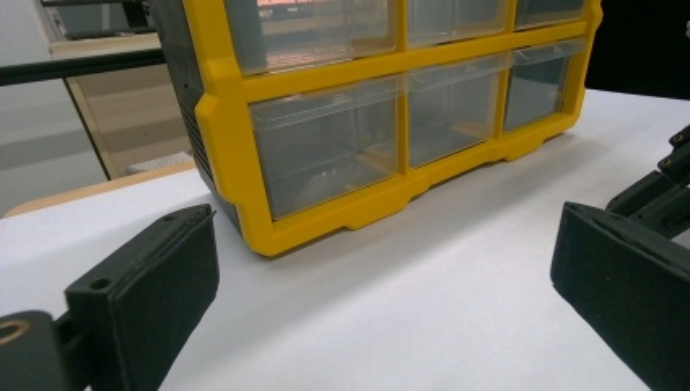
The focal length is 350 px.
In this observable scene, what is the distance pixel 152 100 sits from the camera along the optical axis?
116.7cm

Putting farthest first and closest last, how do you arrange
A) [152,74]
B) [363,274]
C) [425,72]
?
[152,74], [425,72], [363,274]

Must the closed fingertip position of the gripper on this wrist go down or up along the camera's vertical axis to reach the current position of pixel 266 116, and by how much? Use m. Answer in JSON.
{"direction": "up", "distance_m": 0.053}

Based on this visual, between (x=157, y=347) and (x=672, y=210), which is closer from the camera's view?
(x=157, y=347)

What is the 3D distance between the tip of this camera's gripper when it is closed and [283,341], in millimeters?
107

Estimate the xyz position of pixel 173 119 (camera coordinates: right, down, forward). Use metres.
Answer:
(-0.598, -0.264, 1.224)

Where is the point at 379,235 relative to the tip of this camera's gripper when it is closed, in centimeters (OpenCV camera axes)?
(1.6, 2.2, 14.9)

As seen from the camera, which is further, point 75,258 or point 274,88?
point 75,258

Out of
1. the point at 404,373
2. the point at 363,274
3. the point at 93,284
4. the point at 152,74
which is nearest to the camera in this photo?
the point at 93,284

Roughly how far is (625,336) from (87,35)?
5.345 feet

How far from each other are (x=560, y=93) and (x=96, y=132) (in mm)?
1263

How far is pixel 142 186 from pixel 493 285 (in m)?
0.352

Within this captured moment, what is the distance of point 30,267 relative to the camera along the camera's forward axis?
0.262 meters

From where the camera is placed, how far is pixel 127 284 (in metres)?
0.061

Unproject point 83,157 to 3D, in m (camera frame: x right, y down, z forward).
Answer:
(-0.850, -0.125, 1.139)

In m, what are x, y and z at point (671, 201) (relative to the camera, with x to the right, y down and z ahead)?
(0.190, 0.003, 0.204)

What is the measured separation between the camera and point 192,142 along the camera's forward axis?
29.4 centimetres

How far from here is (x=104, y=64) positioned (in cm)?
88.3

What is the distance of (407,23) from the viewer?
0.805 ft

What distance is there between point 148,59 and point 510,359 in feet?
3.566

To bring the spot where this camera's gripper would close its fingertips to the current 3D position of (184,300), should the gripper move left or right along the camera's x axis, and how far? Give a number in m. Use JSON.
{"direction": "left", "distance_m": 0.045}

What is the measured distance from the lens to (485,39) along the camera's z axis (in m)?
0.285

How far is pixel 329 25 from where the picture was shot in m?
0.214

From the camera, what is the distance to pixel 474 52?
0.924 feet

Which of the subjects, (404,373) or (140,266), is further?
(404,373)

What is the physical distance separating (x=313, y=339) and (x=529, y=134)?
0.984ft

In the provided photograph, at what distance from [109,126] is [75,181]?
0.220m
